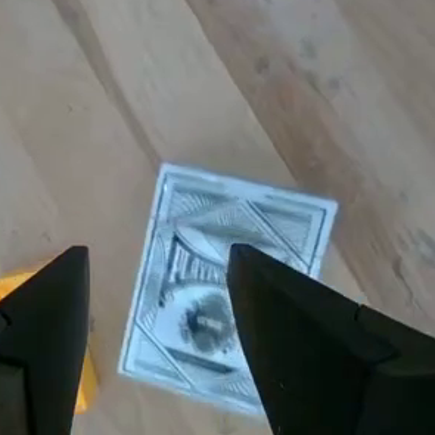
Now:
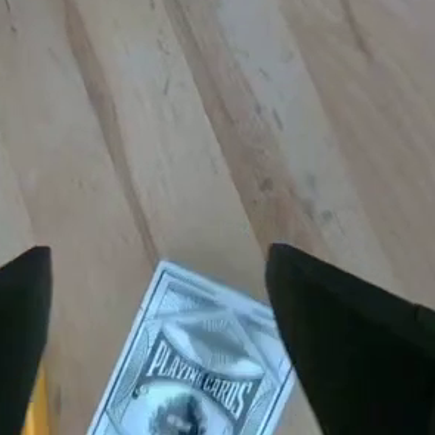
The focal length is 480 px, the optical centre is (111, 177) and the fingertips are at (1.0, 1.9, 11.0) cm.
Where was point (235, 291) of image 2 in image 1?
[244, 180]
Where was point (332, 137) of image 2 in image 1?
out of view
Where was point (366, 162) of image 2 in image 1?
[369, 14]
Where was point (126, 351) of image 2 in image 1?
[144, 261]
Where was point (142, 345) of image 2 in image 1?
[159, 252]
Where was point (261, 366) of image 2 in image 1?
[285, 250]
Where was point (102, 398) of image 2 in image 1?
[130, 310]
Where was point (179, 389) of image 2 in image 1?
[204, 290]
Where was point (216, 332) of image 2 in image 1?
[231, 225]
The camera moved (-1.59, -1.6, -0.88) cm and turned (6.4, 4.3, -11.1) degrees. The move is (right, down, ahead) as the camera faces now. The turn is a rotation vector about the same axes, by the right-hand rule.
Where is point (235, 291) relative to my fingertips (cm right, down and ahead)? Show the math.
Same point in image 1: (244, 180)
Lens distortion: small
Without the rotation = (244, 180) rotated by (-6.4, -4.3, 11.1) degrees = (199, 255)
Shift in x = 199 - 235 = -36 px
Pixels from centre = 199 - 111 = 88 px
Depth = (focal length · move right - pixels from centre · move ahead) / shift = (480 · (-1.59) - 88 · (-0.88)) / (-36) = (-763.2 - (-77.44)) / (-36) = -685.76 / (-36) = 19.0 cm
Right of the camera = (x - centre x) · depth / focal length = (235 - 111) · 19.0 / 480 = 4.9 cm
Down from the camera = (y - centre y) · depth / focal length = (291 - 177) · 19.0 / 480 = 4.5 cm
From the fingertips = (right, down, depth) - fingertips = (4.9, 4.5, 19.0) - (1.0, 1.9, 11.0) = (3.9, 2.6, 8.0) cm
Between the fingers? no
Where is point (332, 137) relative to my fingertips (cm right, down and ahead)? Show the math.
Same point in image 1: out of view, so can't triangulate
Estimated depth ≈ 20.2 cm
Right of the camera = (x - centre x) · depth / focal length = (332 - 111) · 20.2 / 480 = 9.3 cm
Down from the camera = (y - centre y) · depth / focal length = (137 - 177) · 20.2 / 480 = -1.7 cm
From the fingertips = (right, down, depth) - fingertips = (9.3, -1.7, 20.2) - (1.0, 1.9, 11.0) = (8.3, -3.6, 9.2) cm
Between the fingers? no
